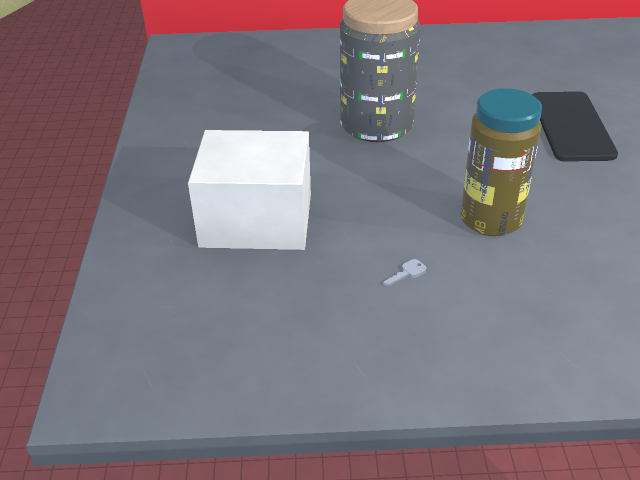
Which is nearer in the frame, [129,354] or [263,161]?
[129,354]

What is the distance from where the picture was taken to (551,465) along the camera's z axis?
1.594m

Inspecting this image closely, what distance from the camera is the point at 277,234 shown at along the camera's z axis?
721 mm

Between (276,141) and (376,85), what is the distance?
15.2cm

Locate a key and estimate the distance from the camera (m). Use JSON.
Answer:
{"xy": [408, 270], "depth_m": 0.702}

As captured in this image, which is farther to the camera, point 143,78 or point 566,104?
point 143,78

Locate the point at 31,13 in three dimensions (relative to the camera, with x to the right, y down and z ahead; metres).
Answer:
(-1.296, -1.018, 3.415)

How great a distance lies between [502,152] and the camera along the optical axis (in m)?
0.673

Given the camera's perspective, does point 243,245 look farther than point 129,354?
Yes

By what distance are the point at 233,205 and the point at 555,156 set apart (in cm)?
37.2

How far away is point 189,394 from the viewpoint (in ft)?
1.975

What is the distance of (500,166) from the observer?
2.241 ft

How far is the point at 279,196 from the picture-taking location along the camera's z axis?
0.692 metres

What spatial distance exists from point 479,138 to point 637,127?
12.23 inches

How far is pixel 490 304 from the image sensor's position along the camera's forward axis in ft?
2.203

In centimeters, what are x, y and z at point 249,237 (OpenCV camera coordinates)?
(-6.7, -0.2, 72.5)

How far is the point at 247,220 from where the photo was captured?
0.712 meters

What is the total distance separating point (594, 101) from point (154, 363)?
62.7 cm
